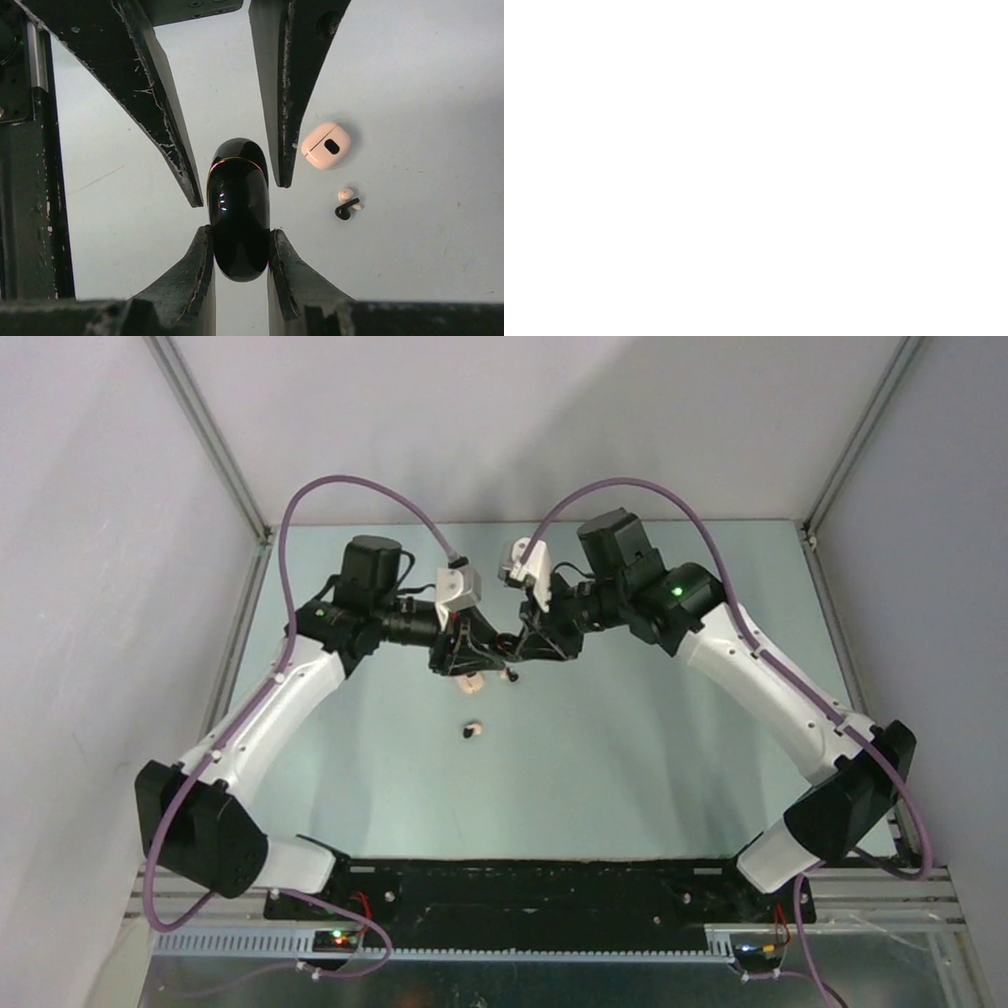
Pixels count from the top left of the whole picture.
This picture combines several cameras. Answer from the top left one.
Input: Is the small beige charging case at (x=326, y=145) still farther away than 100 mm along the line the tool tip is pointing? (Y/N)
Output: Y
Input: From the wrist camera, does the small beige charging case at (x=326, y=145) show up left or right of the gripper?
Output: It's right for the small beige charging case at (x=326, y=145).
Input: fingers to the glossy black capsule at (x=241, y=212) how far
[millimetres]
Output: It's 25 mm.
